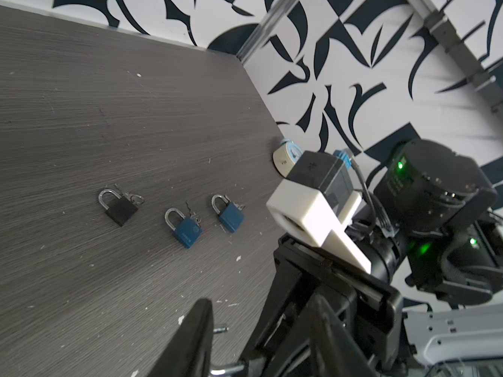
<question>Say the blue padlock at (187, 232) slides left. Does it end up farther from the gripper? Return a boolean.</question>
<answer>true</answer>
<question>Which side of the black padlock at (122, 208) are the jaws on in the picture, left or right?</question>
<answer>right</answer>
